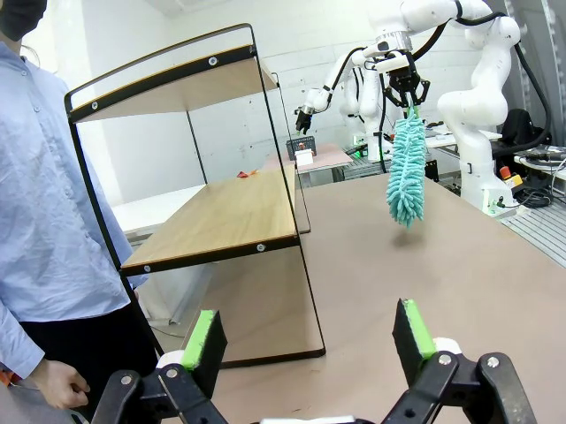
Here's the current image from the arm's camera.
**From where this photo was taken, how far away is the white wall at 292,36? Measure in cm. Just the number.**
310.8

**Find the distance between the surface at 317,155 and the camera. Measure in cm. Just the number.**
219.0

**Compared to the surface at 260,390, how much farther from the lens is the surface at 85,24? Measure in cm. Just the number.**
117.9

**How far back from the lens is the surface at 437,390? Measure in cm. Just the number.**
7.3

